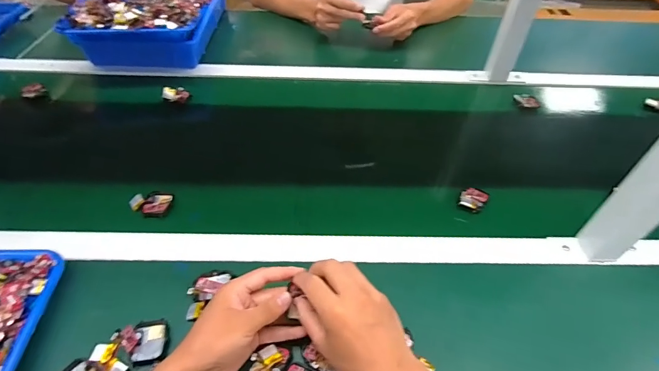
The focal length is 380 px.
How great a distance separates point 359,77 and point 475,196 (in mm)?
392

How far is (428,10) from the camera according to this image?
91.6 cm

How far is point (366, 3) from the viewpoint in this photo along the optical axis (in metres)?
1.048

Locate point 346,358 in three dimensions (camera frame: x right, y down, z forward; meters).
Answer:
(0.015, 0.152, 0.338)

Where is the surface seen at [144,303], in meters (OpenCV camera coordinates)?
(-0.221, 0.140, 0.458)

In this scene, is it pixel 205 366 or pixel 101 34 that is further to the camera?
pixel 101 34

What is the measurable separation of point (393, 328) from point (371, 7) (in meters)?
0.942

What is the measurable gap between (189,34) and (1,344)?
56.3 cm

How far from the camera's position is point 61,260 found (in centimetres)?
45.0

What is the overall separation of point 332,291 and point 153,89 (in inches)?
27.45

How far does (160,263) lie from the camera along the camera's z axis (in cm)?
48.3

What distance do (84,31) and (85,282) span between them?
18.70 inches

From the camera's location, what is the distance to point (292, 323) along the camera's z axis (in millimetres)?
401

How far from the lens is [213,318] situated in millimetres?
366

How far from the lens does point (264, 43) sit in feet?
2.999

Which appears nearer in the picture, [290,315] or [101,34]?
[290,315]

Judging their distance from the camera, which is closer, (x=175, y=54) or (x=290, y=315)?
(x=290, y=315)

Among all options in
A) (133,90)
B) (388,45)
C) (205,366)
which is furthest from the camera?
(388,45)

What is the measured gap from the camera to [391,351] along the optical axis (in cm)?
33.3

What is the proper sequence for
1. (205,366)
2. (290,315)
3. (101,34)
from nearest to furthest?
(205,366), (290,315), (101,34)

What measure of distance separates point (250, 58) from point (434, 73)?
40.3cm

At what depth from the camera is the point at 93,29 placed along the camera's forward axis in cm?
67.9

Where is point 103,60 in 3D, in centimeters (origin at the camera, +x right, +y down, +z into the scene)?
(-45.5, -25.1, 77.0)
